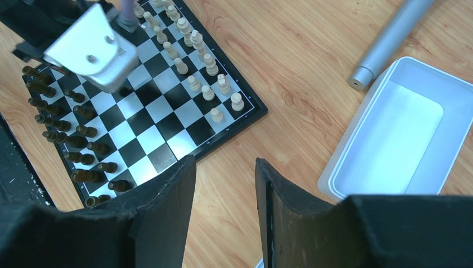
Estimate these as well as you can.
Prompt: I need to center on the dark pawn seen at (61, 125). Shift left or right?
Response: left

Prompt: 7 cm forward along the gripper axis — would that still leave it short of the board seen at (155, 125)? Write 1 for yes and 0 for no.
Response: 1

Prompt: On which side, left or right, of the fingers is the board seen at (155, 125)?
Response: left

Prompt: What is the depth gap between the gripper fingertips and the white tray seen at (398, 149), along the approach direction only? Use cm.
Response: ~10.5 cm

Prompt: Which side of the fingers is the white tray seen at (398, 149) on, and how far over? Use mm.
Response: right: 225 mm

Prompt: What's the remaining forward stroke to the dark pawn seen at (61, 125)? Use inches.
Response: ~5.6 in

